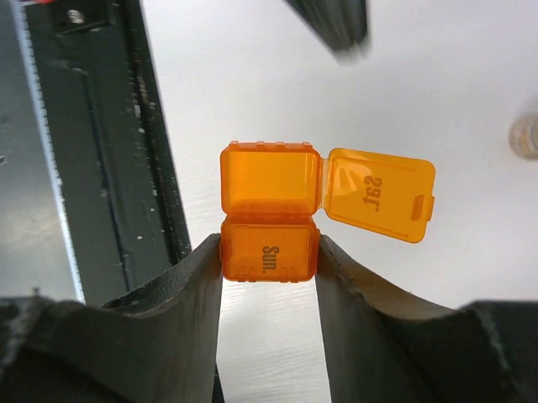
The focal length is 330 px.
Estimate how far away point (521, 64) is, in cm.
36.1
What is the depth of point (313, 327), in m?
0.392
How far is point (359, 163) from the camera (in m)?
0.120
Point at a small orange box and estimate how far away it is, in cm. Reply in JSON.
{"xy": [262, 249], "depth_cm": 13.9}
